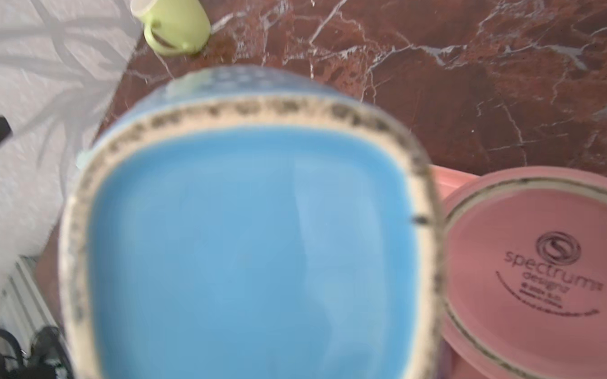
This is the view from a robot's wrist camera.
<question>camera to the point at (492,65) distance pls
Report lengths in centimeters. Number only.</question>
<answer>28.7</answer>
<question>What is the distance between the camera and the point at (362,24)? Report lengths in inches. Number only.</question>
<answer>13.8</answer>
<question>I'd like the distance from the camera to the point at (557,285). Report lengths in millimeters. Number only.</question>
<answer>139</answer>
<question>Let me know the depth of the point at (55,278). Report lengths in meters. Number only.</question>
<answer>0.472</answer>
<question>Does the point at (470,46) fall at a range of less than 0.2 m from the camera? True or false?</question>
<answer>False.</answer>
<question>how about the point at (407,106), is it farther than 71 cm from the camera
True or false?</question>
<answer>False.</answer>
